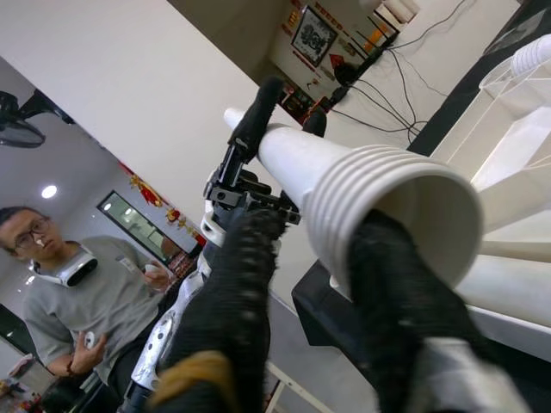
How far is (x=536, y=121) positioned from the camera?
348 mm

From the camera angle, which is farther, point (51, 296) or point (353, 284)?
point (51, 296)

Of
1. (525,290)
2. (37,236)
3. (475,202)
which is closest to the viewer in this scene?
(475,202)

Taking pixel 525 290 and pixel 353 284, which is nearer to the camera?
pixel 353 284

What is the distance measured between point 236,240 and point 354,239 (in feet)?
0.093

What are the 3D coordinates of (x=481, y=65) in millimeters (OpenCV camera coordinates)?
(350, -233, 587)

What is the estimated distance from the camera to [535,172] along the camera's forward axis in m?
0.268

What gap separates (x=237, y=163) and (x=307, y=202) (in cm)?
15.3

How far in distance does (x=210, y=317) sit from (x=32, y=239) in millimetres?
1312

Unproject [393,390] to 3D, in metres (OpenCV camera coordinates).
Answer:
(0.024, 0.038, 0.071)

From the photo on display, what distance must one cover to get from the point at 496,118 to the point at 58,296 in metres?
1.438

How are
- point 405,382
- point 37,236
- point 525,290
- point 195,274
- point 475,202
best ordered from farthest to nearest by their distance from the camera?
point 37,236
point 195,274
point 525,290
point 475,202
point 405,382

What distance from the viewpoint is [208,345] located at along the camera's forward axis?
0.229 ft

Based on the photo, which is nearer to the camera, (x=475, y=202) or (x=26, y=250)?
(x=475, y=202)

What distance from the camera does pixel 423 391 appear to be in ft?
0.217

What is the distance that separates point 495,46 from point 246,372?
2.346 ft

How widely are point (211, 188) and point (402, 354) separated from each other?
0.206m

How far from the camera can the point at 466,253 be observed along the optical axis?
0.107 meters

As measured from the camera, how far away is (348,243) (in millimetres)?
85

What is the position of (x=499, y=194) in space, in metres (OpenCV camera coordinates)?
(0.191, -0.008, 0.295)

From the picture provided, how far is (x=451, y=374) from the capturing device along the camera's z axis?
64mm

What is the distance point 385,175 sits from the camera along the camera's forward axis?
87 mm

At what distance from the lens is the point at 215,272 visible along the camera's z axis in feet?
0.262
